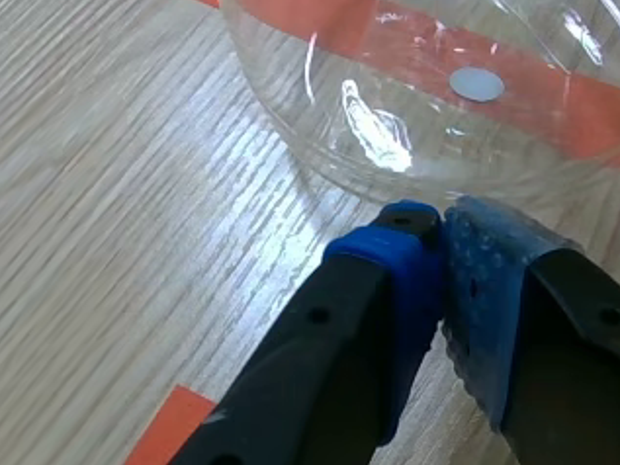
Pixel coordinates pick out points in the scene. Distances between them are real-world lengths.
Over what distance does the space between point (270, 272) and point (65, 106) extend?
73mm

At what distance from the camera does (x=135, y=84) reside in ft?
0.627

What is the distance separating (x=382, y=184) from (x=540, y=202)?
1.29 inches

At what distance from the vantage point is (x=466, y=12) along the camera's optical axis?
17.7 cm

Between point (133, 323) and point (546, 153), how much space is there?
0.091m

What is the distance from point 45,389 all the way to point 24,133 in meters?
0.067

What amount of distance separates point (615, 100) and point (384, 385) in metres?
0.090

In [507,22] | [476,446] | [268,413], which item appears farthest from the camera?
[507,22]

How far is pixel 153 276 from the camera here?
16.4cm

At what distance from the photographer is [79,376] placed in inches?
6.16

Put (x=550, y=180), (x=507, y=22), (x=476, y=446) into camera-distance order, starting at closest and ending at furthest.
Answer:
1. (x=476, y=446)
2. (x=550, y=180)
3. (x=507, y=22)

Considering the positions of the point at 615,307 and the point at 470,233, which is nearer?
the point at 615,307

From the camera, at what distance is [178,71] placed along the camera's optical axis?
19.1 centimetres

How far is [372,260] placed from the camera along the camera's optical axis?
4.17 inches

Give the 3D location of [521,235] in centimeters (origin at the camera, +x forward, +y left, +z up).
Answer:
(10.6, -3.0, 0.0)

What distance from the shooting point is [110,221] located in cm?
17.3

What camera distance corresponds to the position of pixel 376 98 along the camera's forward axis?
0.172 m

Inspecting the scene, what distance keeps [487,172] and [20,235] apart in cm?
10.3

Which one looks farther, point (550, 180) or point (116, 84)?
point (116, 84)

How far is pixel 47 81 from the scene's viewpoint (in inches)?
7.80

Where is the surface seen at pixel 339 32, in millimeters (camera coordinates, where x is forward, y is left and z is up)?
(183, -7, 48)

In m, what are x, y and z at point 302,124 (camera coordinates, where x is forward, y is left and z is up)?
(0.173, 0.002, 0.024)

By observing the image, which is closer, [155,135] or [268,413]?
[268,413]
